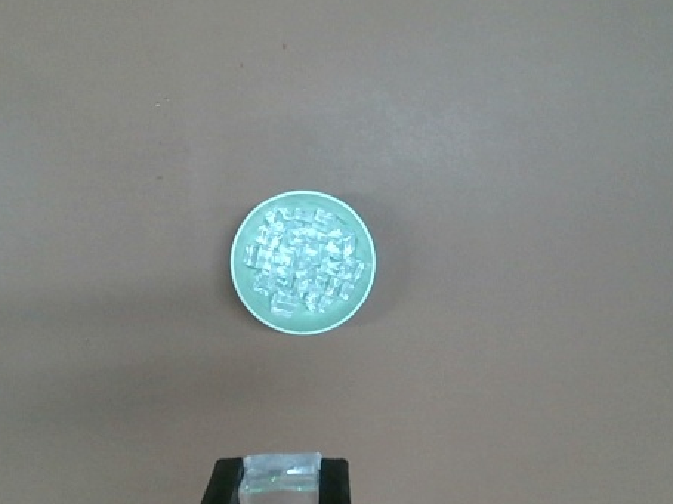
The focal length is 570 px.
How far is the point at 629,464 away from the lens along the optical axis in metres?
0.62

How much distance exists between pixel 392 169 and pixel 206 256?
206 millimetres

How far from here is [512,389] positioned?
23.73 inches

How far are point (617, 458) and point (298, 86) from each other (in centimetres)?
51.9

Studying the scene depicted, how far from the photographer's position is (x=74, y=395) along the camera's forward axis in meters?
0.58

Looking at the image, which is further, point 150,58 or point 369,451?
point 369,451

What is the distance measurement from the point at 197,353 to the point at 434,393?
251 mm

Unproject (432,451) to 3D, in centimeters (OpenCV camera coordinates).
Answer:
(10.3, 21.4, 60.6)

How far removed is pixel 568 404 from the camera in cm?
60.7

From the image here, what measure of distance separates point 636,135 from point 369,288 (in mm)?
312

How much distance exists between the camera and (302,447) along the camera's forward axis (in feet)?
1.97

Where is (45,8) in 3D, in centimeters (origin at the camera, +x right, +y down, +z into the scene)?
(-27.9, -23.3, 54.7)

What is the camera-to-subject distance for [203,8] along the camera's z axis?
21.79 inches

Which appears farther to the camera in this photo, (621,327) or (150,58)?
(621,327)

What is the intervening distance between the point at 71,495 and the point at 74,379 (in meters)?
0.13

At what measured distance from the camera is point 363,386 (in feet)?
1.95

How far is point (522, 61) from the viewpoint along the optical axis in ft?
1.88

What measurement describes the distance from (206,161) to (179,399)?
0.25 meters

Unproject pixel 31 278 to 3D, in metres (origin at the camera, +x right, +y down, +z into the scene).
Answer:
(-0.311, 0.027, 0.570)

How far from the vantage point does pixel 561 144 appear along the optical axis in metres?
0.58
